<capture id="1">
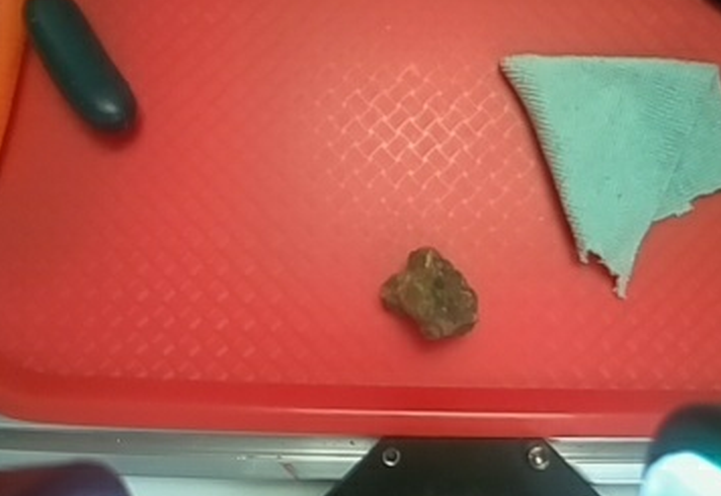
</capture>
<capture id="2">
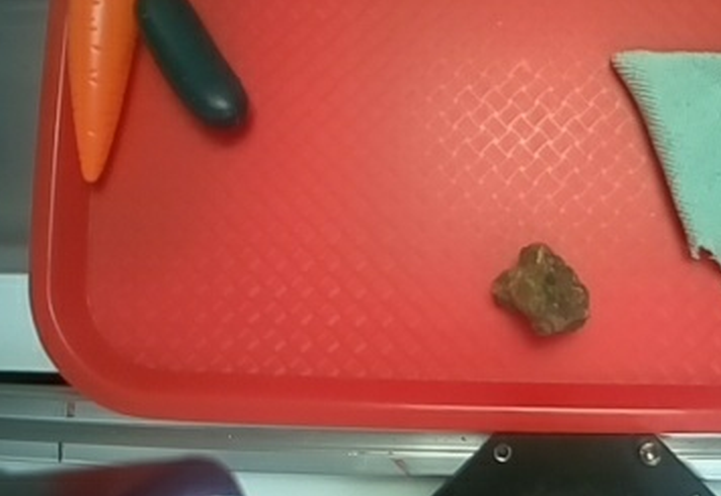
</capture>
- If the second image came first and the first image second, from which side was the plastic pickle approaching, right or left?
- right
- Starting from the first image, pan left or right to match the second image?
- left
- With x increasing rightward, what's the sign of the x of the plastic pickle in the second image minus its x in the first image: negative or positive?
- positive
